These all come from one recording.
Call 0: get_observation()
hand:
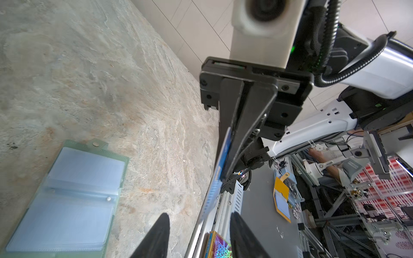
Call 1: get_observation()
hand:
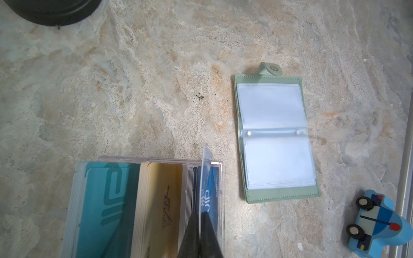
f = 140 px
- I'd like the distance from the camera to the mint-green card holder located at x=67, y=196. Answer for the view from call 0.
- 8 in
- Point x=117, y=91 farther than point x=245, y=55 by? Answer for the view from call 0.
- 9 in
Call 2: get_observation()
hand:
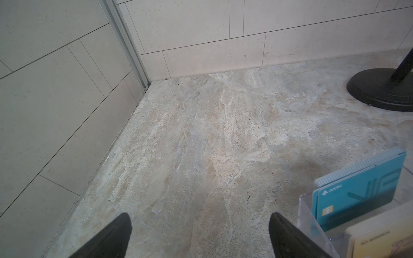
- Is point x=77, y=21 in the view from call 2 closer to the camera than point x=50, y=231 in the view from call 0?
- no
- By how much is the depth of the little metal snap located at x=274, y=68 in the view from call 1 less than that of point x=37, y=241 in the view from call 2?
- 2 in
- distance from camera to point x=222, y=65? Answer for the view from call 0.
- 6 in
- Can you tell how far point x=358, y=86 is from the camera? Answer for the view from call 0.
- 9 in
